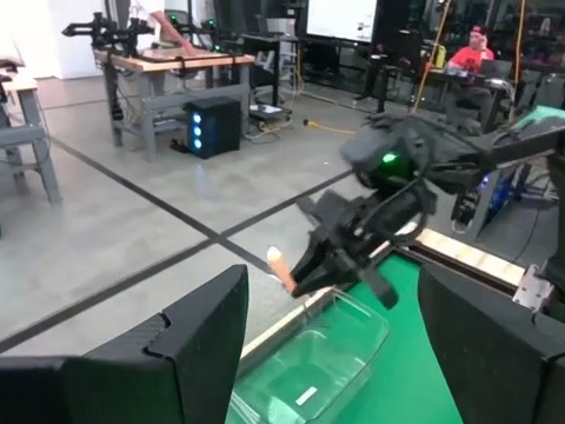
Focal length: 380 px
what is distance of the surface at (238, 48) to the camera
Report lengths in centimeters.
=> 379.1 centimeters
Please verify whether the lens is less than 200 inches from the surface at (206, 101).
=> yes
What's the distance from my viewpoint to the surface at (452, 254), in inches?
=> 36.9 inches
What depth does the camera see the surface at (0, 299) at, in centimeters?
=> 186.3 centimeters
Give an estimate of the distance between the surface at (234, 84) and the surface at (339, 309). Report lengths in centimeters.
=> 345.7 centimeters
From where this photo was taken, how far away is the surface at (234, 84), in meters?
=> 3.826 meters
